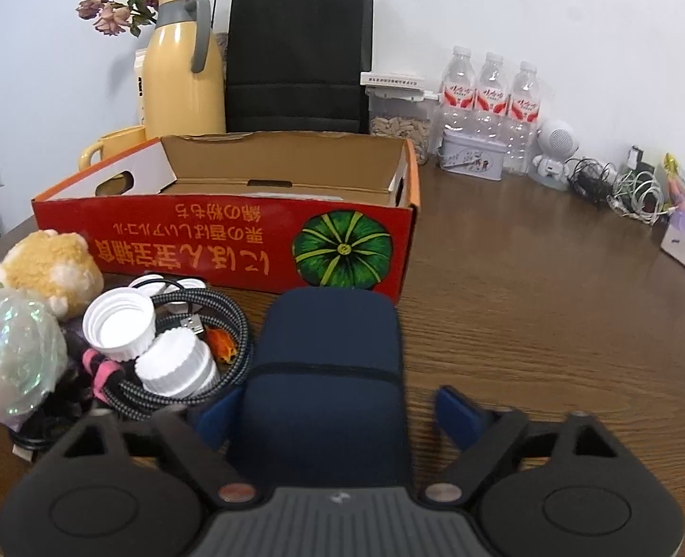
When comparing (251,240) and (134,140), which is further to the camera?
(134,140)

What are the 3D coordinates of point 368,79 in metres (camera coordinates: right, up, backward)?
(0.039, 0.302, -0.472)

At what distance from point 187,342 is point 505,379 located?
0.568 feet

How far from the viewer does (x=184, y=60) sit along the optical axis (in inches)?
16.46

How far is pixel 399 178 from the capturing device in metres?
0.34

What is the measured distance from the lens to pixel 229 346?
0.578 feet

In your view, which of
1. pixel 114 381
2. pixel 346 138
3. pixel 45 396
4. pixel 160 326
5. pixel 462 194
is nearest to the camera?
pixel 45 396

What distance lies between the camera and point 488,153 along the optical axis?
51.4cm

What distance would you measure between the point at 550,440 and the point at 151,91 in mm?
617

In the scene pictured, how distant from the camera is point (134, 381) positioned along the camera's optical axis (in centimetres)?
14.7

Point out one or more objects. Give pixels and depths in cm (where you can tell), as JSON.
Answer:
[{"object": "braided cable", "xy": [244, 343]}, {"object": "dark blue case", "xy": [327, 372], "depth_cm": 14.5}, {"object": "shiny wrapped ball", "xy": [10, 353]}]

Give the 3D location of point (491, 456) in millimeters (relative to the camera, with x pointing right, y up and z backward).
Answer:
(33, -38, -64)

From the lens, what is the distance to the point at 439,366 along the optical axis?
0.19m

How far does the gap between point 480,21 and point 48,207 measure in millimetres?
713

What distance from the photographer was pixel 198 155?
416 mm

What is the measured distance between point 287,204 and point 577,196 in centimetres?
59.6

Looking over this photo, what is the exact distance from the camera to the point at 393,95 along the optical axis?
0.49 meters

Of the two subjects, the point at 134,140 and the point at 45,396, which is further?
the point at 134,140
